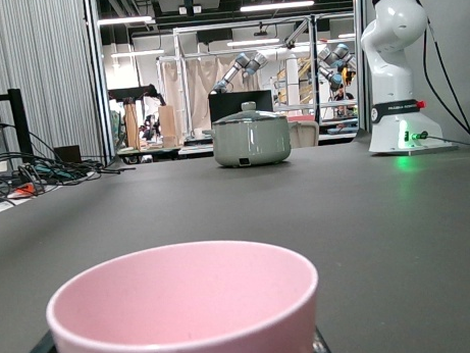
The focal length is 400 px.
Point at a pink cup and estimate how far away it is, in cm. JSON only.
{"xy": [180, 349], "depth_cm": 9.2}
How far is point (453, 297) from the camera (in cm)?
25.6
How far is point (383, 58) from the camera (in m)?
1.089
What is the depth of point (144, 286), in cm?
15.3
